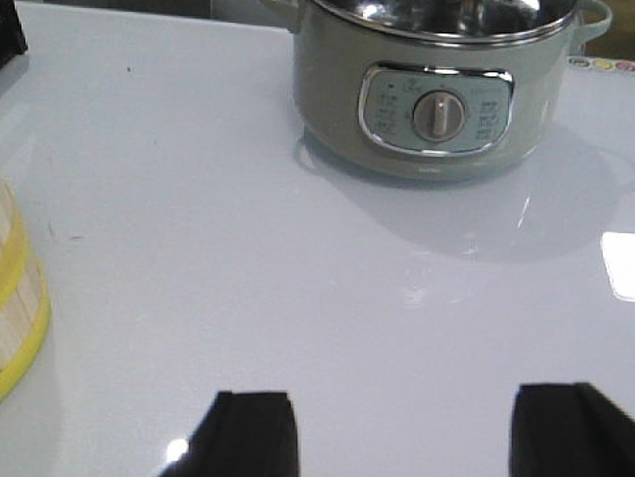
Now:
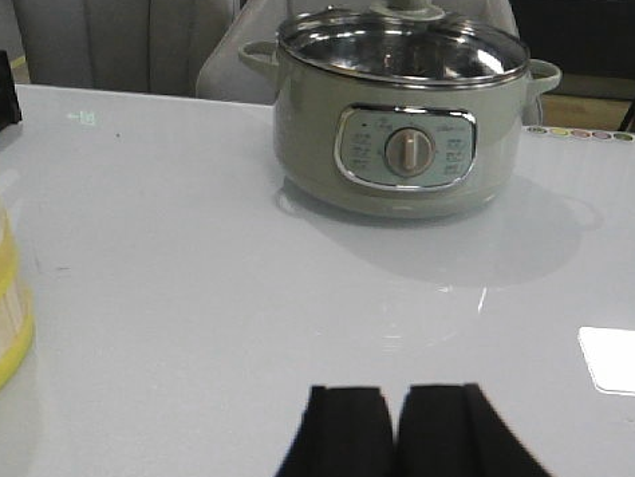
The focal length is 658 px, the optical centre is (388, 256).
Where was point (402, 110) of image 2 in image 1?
[432, 71]
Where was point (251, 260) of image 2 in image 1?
[269, 228]
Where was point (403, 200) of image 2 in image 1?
[431, 164]
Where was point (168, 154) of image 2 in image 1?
[182, 93]
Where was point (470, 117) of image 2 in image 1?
[508, 76]
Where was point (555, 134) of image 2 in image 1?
[598, 67]
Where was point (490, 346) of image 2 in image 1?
[517, 336]
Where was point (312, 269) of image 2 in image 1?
[333, 240]
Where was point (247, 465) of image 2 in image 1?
hidden
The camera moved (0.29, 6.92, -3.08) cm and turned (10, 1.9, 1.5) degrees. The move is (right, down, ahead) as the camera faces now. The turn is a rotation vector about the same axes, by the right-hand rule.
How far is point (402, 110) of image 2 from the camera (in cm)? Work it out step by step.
Match in image 1: (432, 71)
Lens distortion: small
Without the rotation = (432, 71) rotated by (-10, -1.9, -1.5) degrees = (406, 190)
Shift in y = 190 − 110 = 80 px
Pixels from centre = 190 − 256 = -66 px
Depth = (focal length × move down − pixels from centre × move ahead) ÷ shift = (658 × 6.92 − (-66) × (-3.08)) ÷ 80 = (4553.36 − 203.28) ÷ 80 = 4350.08 ÷ 80 = 54.4 cm
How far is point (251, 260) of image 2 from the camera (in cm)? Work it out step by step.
Match in image 1: (269, 228)
Lens distortion: small
Without the rotation = (269, 228) rotated by (-10, -1.9, -1.5) degrees = (246, 347)
Shift in y = 347 − 260 = 87 px
Pixels from centre = 347 − 256 = 91 px
Depth = (focal length × move down − pixels from centre × move ahead) ÷ shift = (658 × 6.92 − 91 × (-3.08)) ÷ 87 = (4553.36 − (-280.28)) ÷ 87 = 4833.64 ÷ 87 = 55.6 cm
